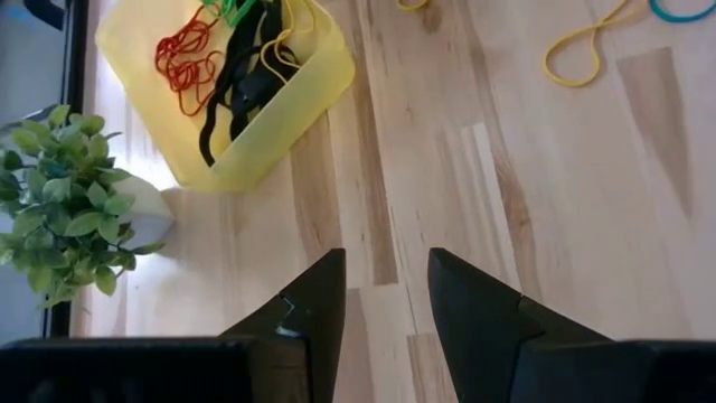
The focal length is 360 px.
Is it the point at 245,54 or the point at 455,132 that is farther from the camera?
the point at 245,54

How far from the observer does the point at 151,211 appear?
35.5cm

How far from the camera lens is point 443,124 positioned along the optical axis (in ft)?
0.973

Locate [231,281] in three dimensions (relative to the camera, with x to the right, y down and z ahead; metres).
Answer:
(-0.126, 0.075, 0.352)

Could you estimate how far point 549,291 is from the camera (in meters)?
0.250

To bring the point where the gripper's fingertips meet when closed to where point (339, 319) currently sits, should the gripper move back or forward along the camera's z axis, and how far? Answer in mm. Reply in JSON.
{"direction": "back", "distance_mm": 21}

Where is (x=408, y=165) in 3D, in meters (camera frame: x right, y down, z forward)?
(0.040, -0.033, 0.302)

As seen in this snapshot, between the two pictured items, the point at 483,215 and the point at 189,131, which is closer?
the point at 483,215

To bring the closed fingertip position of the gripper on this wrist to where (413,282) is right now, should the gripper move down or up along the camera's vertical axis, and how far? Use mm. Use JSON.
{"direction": "down", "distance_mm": 43}

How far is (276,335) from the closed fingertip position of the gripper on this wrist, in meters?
0.056

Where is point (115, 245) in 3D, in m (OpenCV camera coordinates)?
(-0.212, 0.035, 0.310)

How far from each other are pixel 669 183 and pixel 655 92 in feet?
0.207

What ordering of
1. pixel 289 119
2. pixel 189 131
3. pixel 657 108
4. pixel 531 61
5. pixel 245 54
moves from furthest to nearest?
pixel 189 131 > pixel 245 54 > pixel 289 119 > pixel 531 61 > pixel 657 108

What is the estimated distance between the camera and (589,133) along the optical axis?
255 millimetres

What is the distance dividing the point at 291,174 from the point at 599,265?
25.8 centimetres

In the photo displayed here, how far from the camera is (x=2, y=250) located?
0.275 metres

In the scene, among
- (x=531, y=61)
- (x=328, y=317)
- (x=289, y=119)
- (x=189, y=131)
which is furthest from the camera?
(x=189, y=131)

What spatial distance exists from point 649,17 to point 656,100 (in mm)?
61

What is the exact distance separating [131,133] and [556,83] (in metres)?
0.465

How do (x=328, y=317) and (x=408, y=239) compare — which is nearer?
(x=328, y=317)

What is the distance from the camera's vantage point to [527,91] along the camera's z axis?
27.5cm

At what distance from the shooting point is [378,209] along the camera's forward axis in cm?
30.7

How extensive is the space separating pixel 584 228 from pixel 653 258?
42mm

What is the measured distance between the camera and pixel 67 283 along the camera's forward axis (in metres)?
0.299

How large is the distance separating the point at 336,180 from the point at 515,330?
27.3 centimetres

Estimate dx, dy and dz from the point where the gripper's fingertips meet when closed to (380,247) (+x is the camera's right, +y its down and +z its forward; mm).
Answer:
(7, 17, 192)

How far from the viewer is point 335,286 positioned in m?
0.081
